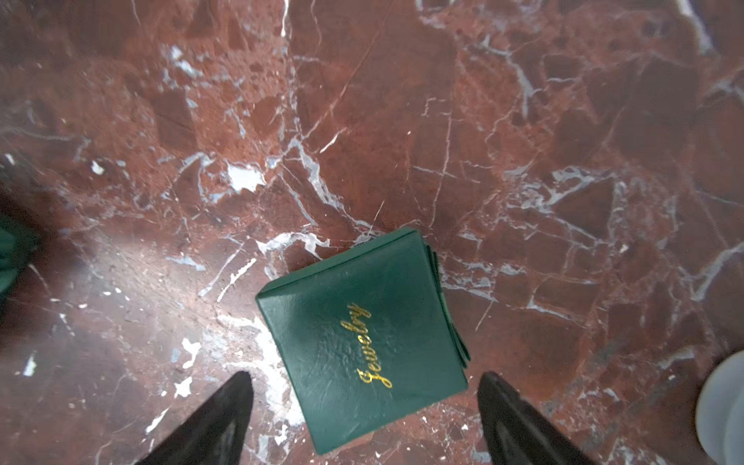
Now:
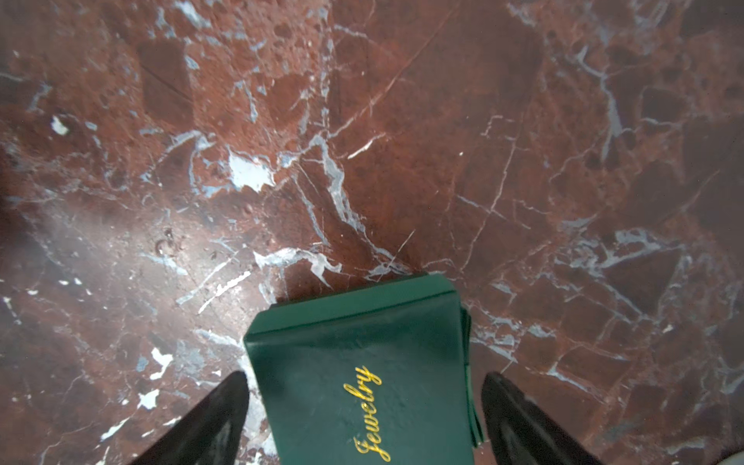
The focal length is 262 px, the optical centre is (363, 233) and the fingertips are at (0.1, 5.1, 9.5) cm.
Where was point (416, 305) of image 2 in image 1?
[387, 246]
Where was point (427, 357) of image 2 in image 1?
[404, 287]
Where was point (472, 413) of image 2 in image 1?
[454, 335]
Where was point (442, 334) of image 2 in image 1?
[412, 265]
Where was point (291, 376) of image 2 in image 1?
[298, 322]
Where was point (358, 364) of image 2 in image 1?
[348, 302]
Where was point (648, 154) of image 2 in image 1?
[561, 105]
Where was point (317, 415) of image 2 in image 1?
[323, 353]
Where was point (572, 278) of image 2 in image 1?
[526, 218]
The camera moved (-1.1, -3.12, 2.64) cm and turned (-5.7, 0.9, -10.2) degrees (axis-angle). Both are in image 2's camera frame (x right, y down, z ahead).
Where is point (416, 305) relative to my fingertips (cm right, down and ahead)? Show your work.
In image 1: (387, 246)
Lens distortion: small
Without the rotation = (387, 246) rotated by (5.7, -0.9, 10.2) degrees = (382, 224)
Shift in y = 224 - 305 = -81 px
Pixels from centre = 224 - 233 = -9 px
Depth = (focal length * move down - pixels from centre * move ahead) / shift = (262 * (-3.12) - (-9) * 2.64) / (-81) = (-817.44 - (-23.76)) / (-81) = -793.68 / (-81) = 9.8 cm
Right of the camera: about 2.0 cm
Down from the camera: about 2.5 cm
From the fingertips = (right, down, depth) - fingertips = (2.0, 2.5, 9.8) - (0.1, 5.1, 9.5) = (1.9, -2.6, 0.3) cm
Would the fingertips close on that exact spot? no
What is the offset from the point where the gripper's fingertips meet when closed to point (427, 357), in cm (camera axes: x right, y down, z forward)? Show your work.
In image 1: (404, 287)
Lens distortion: small
Without the rotation = (404, 287) rotated by (5.7, -0.9, 10.2) degrees = (391, 266)
Shift in y = 266 - 357 = -91 px
Pixels from centre = 266 - 233 = 33 px
Depth = (focal length * move down - pixels from centre * move ahead) / shift = (262 * (-3.12) - 33 * 2.64) / (-91) = (-817.44 - 87.12) / (-91) = -904.56 / (-91) = 9.9 cm
Right of the camera: about 2.4 cm
Down from the camera: about 4.4 cm
From the fingertips = (right, down, depth) - fingertips = (2.4, 4.4, 9.9) - (0.1, 5.1, 9.5) = (2.3, -0.7, 0.4) cm
Would the fingertips close on that exact spot? maybe
